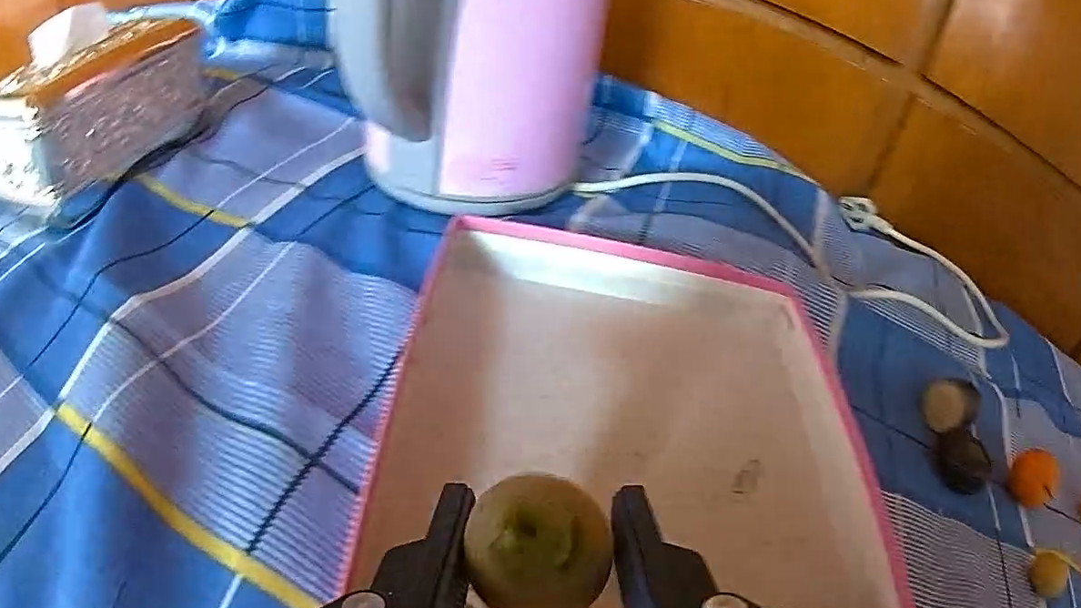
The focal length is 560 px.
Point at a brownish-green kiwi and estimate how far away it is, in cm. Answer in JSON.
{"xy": [538, 548], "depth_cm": 9.4}
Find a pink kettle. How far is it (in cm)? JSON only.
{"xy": [491, 0], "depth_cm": 23.5}
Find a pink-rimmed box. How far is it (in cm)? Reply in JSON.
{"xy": [758, 401], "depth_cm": 25.5}
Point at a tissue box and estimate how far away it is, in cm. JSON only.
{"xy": [91, 109], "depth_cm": 24.3}
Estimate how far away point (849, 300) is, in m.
0.321
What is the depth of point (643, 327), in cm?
27.7
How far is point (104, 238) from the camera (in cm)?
25.0
